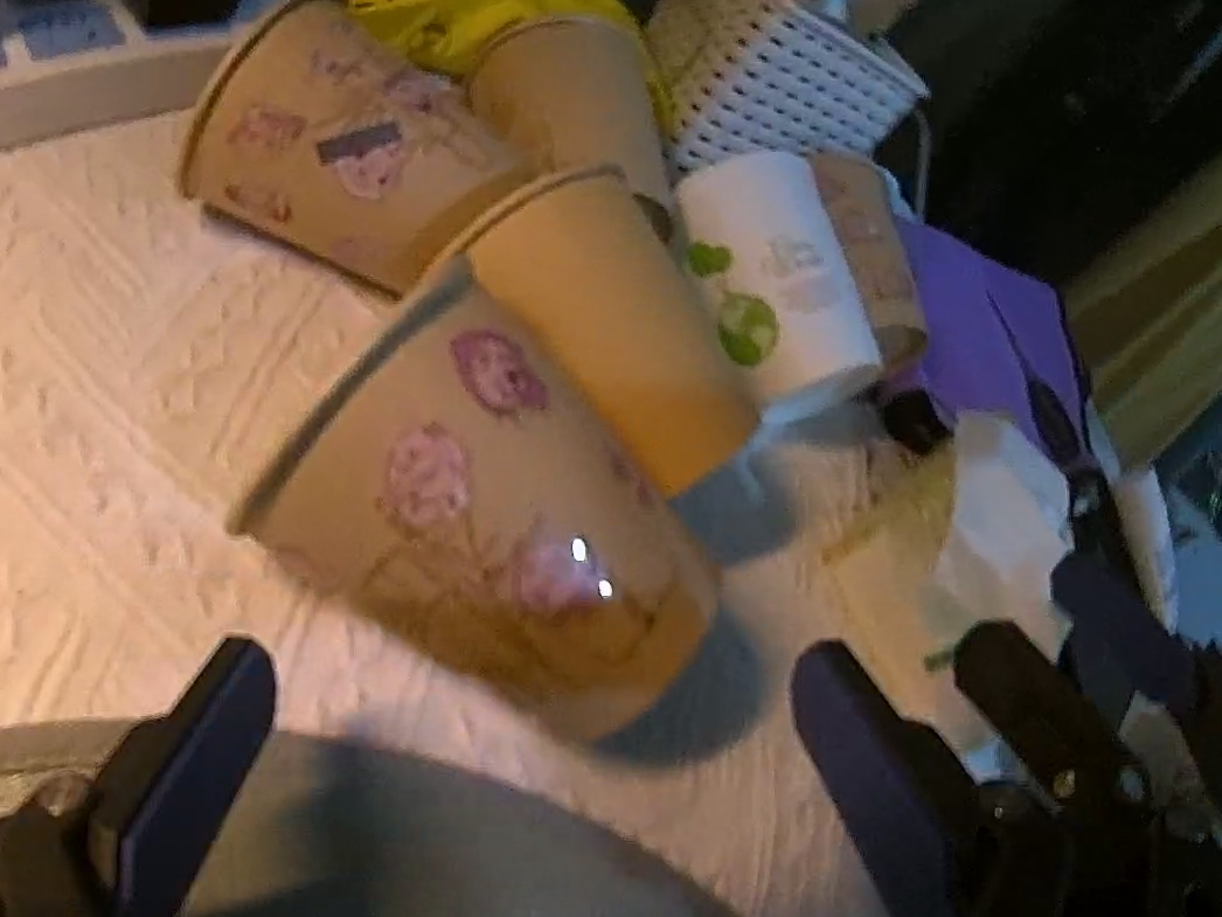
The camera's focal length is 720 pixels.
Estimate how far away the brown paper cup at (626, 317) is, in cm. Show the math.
Physical size: about 8.2 cm
Edge pixels: (515, 193), (743, 448)
Size in the image = sqrt((743 - 515)^2 + (448 - 193)^2) = 342 px
Distance = focal length * physical size / size in the image = 720 * 8.2 / 342 = 17.3 cm
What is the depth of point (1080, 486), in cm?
32.4
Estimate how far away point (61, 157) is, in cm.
17.8
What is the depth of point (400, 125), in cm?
16.6
